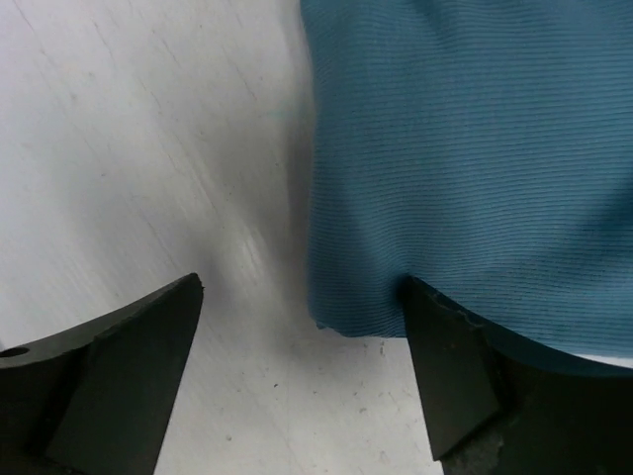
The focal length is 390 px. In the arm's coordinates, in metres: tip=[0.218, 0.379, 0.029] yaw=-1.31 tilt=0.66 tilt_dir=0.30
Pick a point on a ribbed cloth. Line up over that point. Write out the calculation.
Ribbed cloth: at (473, 141)
Where the gripper would land: (302, 277)
Offset right in the picture ≈ 0.059 m
Offset up in the picture ≈ 0.055 m
Picture right, in the arm's axes = (cos(yaw), sin(yaw)) = (cos(-1.31), sin(-1.31)) = (0.258, -0.966)
Picture up, in the arm's axes = (-sin(yaw), cos(yaw)) = (0.966, 0.258)
Move = offset right * picture right + offset up * picture up = 0.059 * (0.258, -0.966) + 0.055 * (0.966, 0.258) = (0.068, -0.043) m
New position = tip + move = (0.218, 0.379) + (0.068, -0.043) = (0.286, 0.336) m
Length of the move = sqrt(0.068^2 + (-0.043)^2) = 0.080 m
Lined up already (within 0.02 m)? 0.080 >= 0.02, so no
